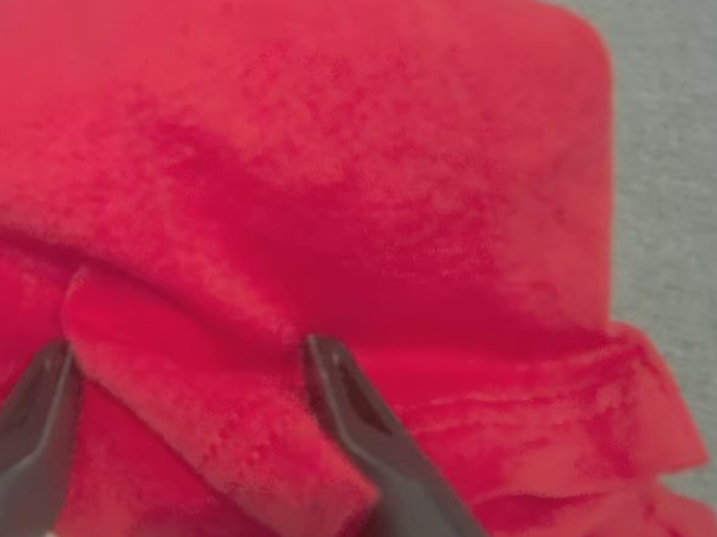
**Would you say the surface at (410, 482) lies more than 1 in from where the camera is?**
yes

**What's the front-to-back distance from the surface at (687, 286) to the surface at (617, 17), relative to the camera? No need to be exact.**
Just about 2 in.

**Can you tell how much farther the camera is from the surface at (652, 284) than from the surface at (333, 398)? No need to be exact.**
The surface at (652, 284) is farther by 3 in.

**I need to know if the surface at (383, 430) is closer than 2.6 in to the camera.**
no

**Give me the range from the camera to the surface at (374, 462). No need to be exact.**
About 3 in.

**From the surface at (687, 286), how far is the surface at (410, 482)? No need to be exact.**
Around 4 in, point to point.

